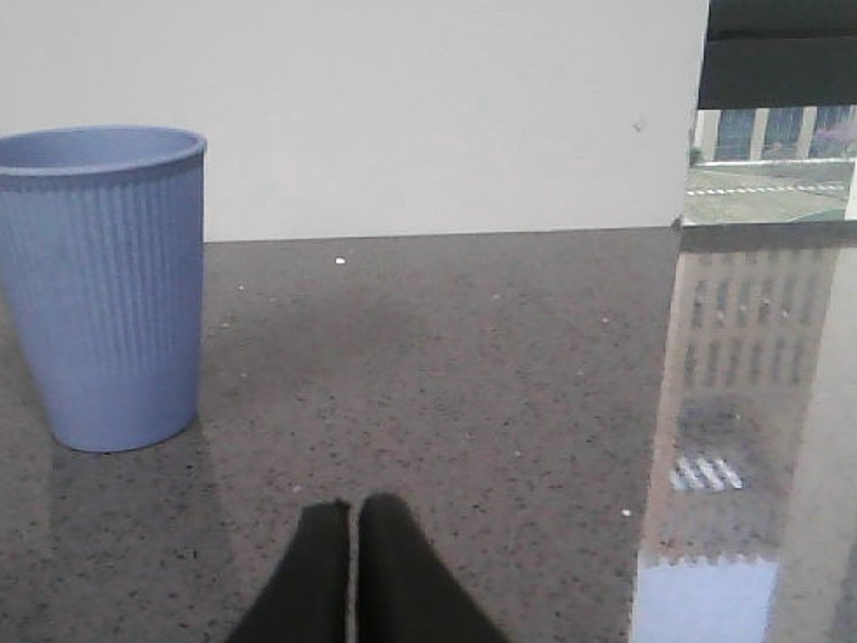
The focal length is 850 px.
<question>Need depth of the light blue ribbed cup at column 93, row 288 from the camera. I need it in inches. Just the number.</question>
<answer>11.1</answer>
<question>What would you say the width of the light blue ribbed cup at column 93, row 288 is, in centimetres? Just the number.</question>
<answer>6.8</answer>
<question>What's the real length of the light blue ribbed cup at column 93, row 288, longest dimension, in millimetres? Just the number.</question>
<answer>125</answer>
